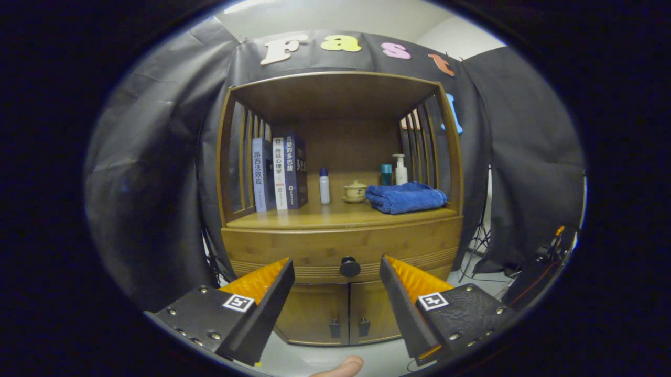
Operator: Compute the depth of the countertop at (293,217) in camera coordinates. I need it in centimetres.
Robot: approximately 39.8 centimetres
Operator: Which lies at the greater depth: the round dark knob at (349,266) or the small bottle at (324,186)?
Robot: the small bottle
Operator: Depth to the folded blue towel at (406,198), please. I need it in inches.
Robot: approximately 14.5 inches
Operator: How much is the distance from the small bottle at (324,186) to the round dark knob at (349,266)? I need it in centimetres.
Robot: approximately 34.2 centimetres
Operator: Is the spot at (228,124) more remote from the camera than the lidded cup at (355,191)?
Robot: no
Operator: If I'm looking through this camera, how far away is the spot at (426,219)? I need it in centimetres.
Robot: approximately 33.3 centimetres
